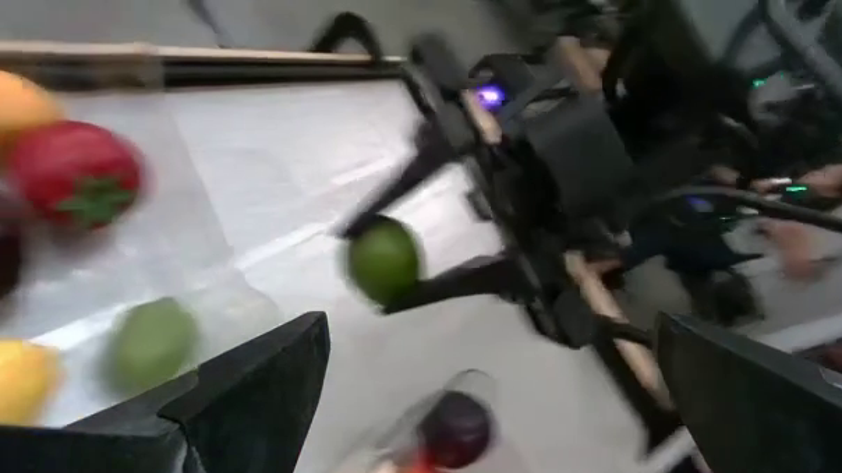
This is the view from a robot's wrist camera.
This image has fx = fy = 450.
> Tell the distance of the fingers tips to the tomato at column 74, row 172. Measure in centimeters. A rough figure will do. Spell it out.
twenty-eight centimetres
